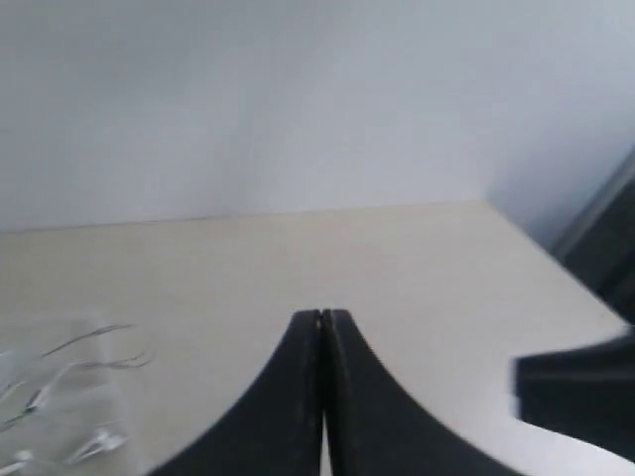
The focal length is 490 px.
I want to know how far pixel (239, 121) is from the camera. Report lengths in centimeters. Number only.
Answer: 58.6
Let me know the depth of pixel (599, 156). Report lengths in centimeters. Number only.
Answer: 115.5
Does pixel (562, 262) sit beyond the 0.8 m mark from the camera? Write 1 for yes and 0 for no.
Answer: 1
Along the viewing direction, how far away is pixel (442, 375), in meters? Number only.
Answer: 0.591
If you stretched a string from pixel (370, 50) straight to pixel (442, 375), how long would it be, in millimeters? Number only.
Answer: 407
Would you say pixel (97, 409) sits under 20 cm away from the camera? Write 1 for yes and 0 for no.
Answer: 0
